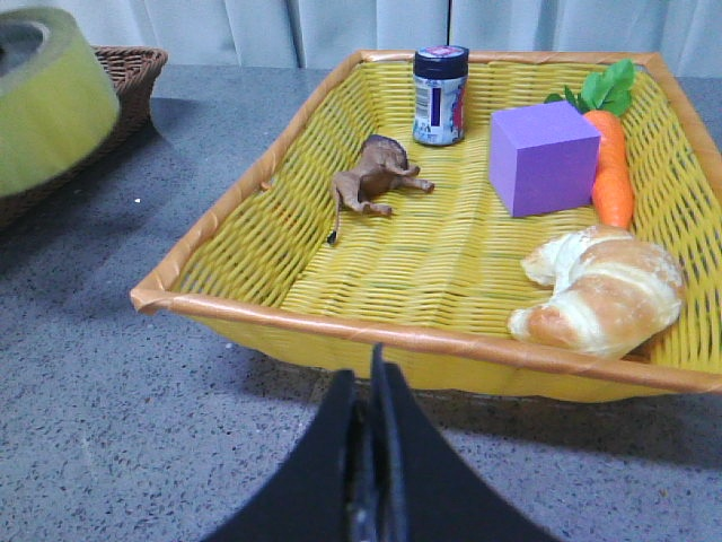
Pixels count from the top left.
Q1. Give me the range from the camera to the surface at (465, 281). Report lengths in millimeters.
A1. 358 millimeters

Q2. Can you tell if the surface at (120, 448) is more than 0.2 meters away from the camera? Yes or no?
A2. Yes

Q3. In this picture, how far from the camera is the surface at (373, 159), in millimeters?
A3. 442 millimeters

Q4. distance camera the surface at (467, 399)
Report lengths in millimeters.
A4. 300 millimeters

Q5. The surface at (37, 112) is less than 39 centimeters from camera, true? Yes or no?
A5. Yes

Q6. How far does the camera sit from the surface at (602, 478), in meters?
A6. 0.262 meters

